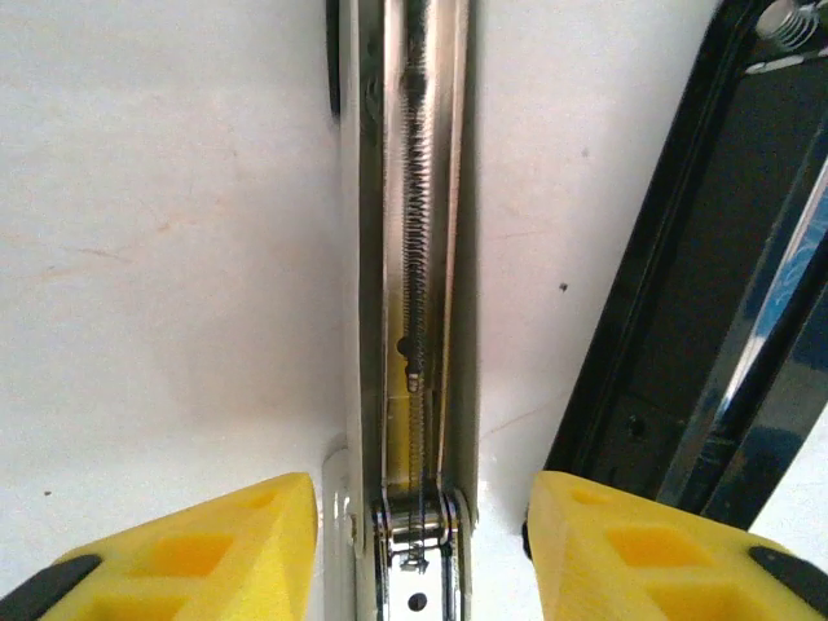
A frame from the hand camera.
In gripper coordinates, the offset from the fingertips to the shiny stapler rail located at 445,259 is 4 mm right, 41 mm up and 17 mm forward.
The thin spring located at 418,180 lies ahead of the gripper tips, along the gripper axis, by 19 mm.
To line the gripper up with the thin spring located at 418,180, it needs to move 1 mm left.
